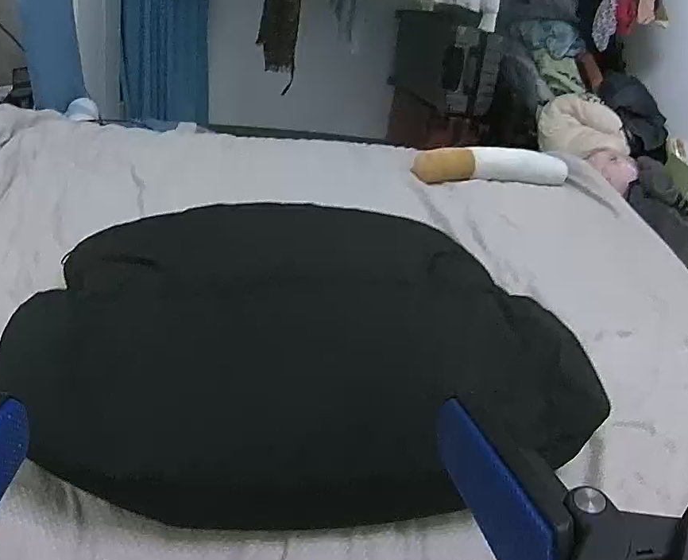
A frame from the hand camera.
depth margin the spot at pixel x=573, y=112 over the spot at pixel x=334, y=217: 1255mm
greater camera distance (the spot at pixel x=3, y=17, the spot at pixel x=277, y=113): The spot at pixel x=277, y=113
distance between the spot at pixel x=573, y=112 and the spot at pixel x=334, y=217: 1703mm
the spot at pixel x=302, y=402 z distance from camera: 350mm
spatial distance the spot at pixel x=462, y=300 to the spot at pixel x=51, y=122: 905mm
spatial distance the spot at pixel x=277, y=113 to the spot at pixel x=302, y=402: 2204mm
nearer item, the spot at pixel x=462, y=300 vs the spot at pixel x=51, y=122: The spot at pixel x=462, y=300
